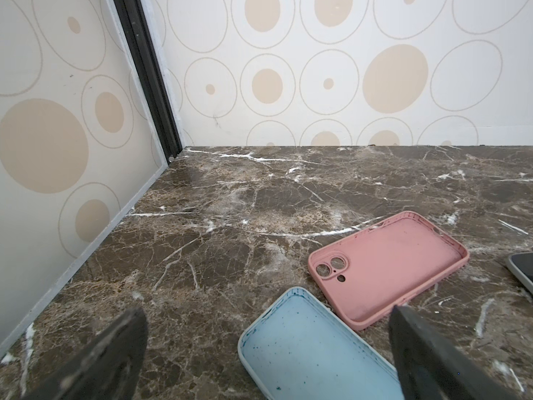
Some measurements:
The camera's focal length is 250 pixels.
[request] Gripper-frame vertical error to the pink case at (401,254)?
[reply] 8.5 centimetres down
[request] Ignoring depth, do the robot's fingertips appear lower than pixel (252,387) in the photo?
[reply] no
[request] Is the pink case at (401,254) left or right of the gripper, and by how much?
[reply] 13.8 centimetres to the right
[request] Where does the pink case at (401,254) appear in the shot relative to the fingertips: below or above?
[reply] above
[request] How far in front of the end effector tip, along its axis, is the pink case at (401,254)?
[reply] approximately 12.9 centimetres
